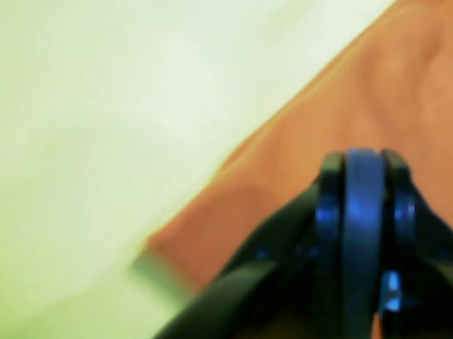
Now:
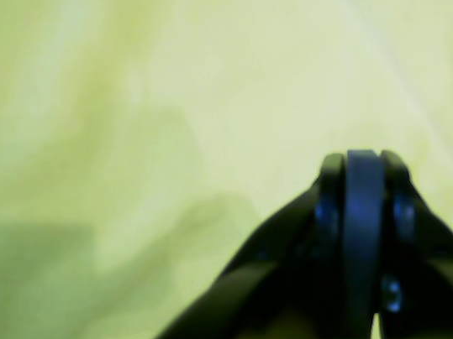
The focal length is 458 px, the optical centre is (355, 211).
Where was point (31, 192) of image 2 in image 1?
out of view
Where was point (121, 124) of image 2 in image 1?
out of view
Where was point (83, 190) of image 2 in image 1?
out of view
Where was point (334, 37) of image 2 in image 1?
out of view
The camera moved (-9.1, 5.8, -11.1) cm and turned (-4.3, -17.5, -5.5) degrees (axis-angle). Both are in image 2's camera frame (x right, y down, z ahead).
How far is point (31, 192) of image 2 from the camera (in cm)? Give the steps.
In image 1: out of view, so can't triangulate
Depth ≈ 16.7 cm
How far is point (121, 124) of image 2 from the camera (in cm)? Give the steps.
In image 1: out of view, so can't triangulate
Depth ≈ 18.4 cm
